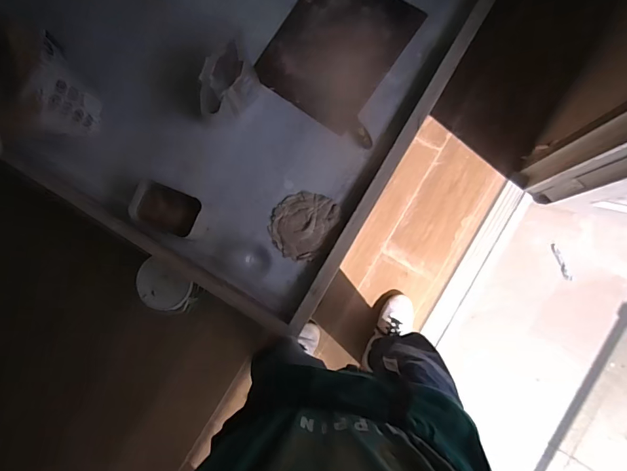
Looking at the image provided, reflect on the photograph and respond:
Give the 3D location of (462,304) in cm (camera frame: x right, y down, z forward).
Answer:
(49.8, 23.2, 139.5)

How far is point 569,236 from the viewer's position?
1.417 metres

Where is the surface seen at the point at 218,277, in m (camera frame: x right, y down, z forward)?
(-0.250, 0.111, 1.058)

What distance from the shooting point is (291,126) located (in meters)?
1.094

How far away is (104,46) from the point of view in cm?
112.6

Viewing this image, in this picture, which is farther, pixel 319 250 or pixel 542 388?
pixel 542 388

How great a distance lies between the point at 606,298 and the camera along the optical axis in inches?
55.28

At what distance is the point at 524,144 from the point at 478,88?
25.4 centimetres

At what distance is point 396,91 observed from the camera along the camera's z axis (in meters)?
1.094

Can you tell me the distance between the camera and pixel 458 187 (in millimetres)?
1409

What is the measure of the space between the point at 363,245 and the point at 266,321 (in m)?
0.531

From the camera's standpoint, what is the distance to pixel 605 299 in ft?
4.604

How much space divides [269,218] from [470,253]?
0.725m

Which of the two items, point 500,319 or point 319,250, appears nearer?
point 319,250

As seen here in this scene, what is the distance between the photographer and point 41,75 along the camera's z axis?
953mm

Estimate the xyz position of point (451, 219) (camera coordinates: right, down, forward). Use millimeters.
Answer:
(464, -54, 1402)

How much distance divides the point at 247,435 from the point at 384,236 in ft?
3.535

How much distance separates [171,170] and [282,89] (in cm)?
38.3

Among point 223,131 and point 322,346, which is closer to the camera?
point 223,131

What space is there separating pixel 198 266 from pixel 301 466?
79.7cm

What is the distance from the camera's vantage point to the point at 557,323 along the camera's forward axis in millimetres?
1415
